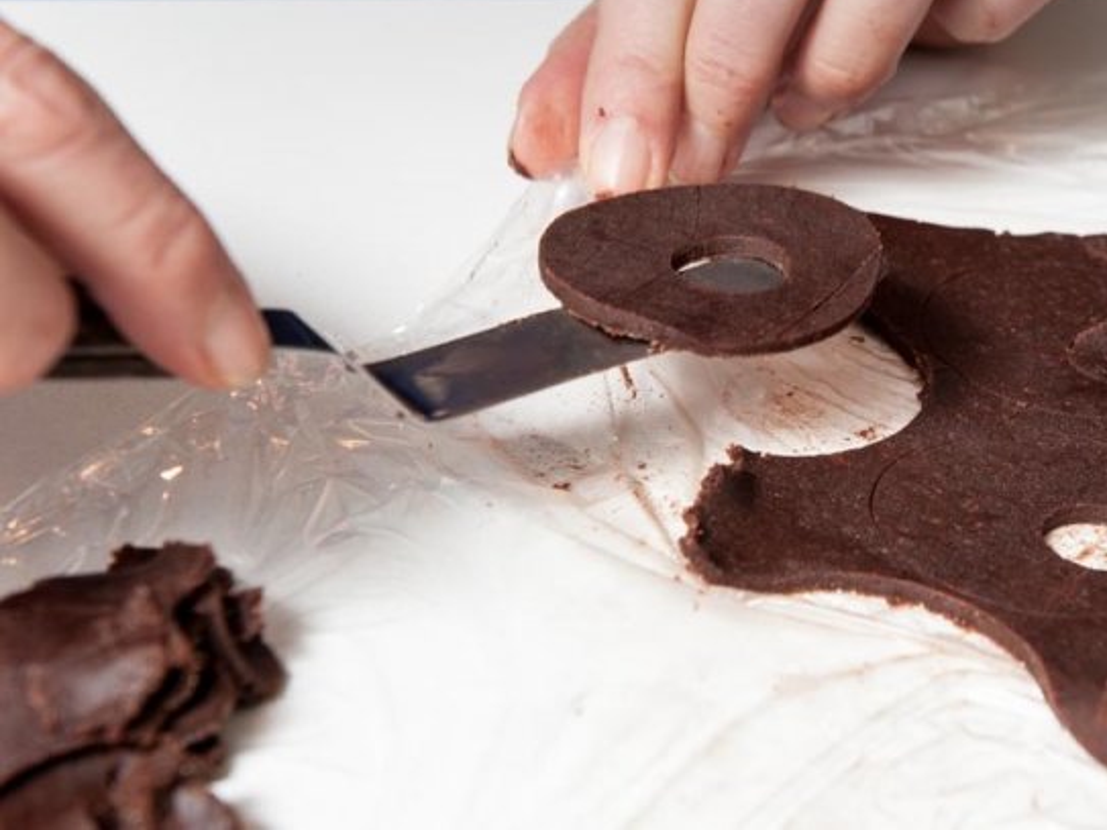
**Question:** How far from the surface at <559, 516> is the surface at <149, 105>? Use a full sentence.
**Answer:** The real-world distance between the surface at <149, 105> and the surface at <559, 516> is approximately 172 millimetres.

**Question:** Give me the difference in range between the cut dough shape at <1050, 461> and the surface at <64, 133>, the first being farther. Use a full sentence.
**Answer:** Taking the surface at <64, 133> as the reference, the cut dough shape at <1050, 461> is farther away by 56 millimetres.

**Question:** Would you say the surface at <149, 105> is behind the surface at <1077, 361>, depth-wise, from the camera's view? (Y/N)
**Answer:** Y

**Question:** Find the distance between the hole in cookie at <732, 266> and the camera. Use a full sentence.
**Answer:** The distance from the camera to the hole in cookie at <732, 266> comes out to 417 millimetres.

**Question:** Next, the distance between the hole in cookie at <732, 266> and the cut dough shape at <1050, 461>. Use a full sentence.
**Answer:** As the crow flies, the hole in cookie at <732, 266> to the cut dough shape at <1050, 461> is 58 millimetres.

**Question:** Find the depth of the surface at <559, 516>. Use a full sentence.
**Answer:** In camera coordinates, the surface at <559, 516> has a depth of 398 millimetres.

